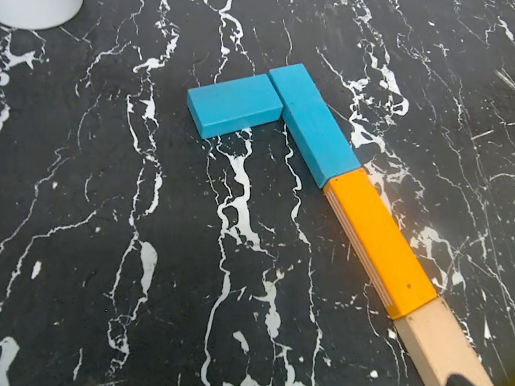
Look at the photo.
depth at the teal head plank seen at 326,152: 24 cm.
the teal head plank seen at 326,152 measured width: 3 cm.
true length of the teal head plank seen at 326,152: 9 cm.
